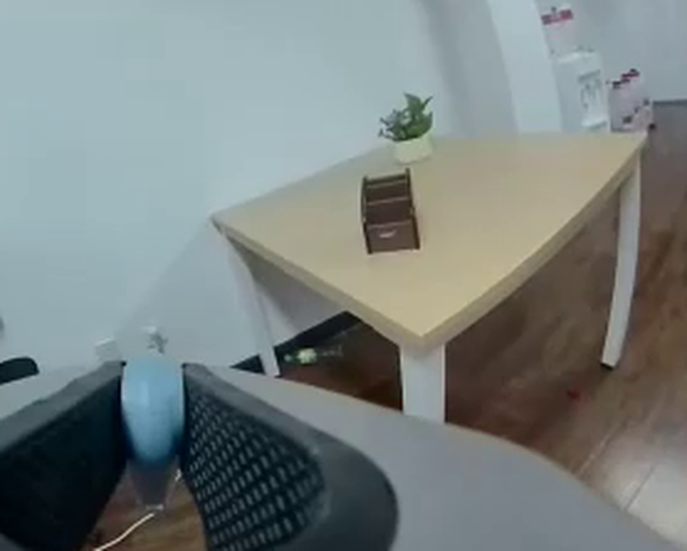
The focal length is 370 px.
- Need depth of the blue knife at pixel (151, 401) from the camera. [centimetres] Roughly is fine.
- 10 centimetres
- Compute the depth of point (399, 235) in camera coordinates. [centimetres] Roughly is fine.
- 77 centimetres
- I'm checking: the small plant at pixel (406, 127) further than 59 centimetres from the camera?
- yes
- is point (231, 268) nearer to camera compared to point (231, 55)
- no
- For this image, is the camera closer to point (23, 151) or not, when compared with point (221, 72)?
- yes
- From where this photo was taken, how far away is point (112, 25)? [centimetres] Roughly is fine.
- 88 centimetres
